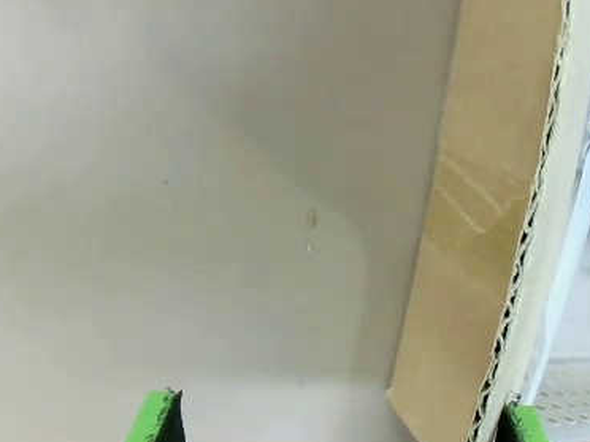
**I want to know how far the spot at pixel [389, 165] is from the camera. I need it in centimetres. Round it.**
28 cm.

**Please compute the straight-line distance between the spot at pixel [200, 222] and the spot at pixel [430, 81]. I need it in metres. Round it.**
0.13 m.

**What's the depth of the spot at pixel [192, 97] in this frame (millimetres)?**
251 mm.

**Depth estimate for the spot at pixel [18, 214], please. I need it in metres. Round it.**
0.24 m.

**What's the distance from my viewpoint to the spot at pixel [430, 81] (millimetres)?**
275 mm.

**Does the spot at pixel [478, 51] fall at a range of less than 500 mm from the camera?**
Yep.

